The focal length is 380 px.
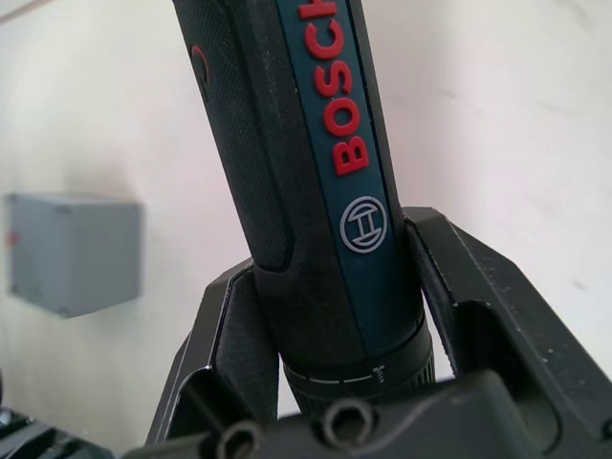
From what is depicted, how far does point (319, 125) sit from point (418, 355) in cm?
5.2

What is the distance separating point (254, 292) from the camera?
0.271 ft

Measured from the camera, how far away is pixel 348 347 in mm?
74

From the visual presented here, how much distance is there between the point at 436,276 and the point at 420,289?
15mm

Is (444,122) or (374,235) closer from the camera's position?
(374,235)

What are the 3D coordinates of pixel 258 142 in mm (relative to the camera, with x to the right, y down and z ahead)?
(-8, -14, 64)

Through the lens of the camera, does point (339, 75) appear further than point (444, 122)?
No

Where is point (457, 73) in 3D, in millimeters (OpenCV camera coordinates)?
(68, -69, 172)

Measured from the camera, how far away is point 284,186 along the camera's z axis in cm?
6.5

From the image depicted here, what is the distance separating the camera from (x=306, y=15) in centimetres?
6.0

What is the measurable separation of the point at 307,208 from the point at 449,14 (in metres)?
0.156

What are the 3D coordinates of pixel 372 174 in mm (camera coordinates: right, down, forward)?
(12, -9, 68)

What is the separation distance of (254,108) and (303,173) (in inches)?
0.53

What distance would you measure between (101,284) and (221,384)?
0.196m

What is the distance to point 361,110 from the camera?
0.066 metres

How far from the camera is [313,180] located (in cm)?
6.5

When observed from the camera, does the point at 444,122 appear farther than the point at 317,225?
Yes

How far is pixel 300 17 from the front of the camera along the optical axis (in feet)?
0.197

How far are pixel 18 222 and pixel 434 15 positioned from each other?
250 millimetres

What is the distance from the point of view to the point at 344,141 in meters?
0.065

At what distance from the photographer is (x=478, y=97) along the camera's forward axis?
0.169 m
